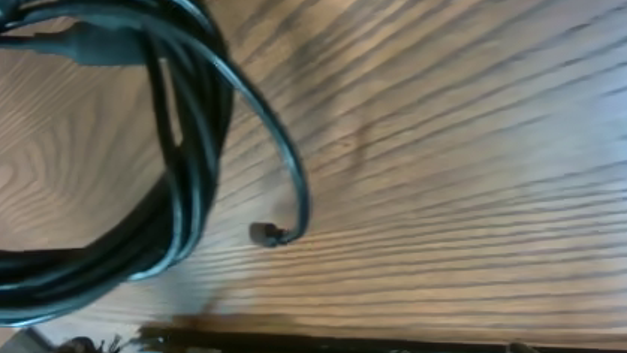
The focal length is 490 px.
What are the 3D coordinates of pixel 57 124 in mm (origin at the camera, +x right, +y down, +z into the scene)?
(-166, -33, 313)

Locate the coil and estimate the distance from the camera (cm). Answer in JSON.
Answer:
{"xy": [154, 205], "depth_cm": 13.4}

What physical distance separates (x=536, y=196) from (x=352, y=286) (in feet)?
0.40

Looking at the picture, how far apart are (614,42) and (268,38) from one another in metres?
0.12

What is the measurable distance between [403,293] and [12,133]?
0.990 ft

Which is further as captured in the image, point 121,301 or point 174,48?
point 121,301

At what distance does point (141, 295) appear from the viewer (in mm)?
438

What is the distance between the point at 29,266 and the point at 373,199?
13.9 centimetres

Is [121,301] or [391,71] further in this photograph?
[121,301]

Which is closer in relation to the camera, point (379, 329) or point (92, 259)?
point (92, 259)

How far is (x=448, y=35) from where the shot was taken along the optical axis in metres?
0.16

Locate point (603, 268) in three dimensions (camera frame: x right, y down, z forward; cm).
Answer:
(11.0, 3.5, 18.3)

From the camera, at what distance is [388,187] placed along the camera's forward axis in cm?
21.0

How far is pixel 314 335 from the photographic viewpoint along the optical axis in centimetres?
32.6

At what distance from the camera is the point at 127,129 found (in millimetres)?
277

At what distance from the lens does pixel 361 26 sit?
0.553 feet

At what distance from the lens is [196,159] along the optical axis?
0.440 ft

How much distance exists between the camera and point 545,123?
159mm
